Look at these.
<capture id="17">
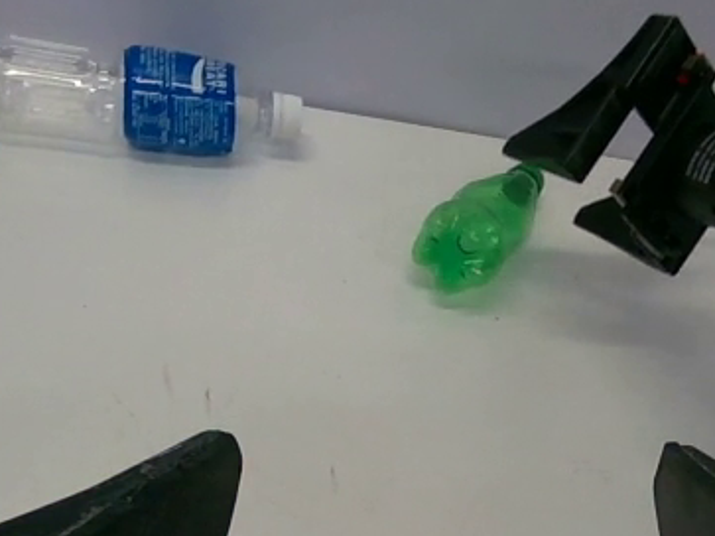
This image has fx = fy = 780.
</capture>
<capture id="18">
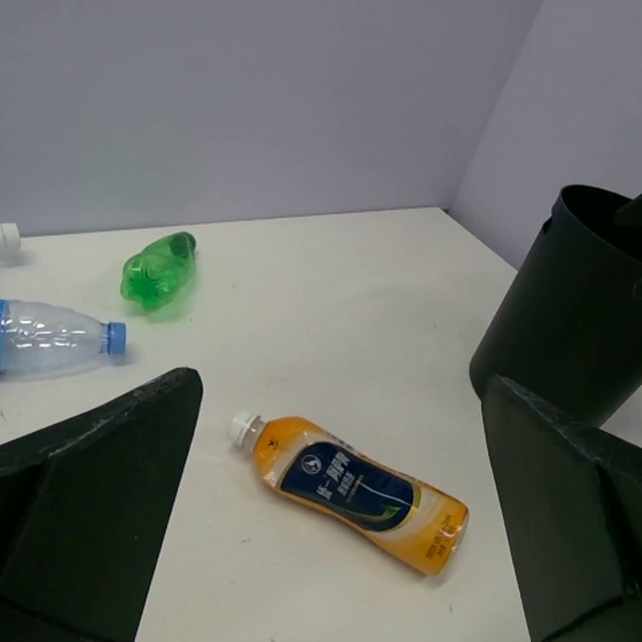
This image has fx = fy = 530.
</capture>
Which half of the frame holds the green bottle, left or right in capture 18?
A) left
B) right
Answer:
A
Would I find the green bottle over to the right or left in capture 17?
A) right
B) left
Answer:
A
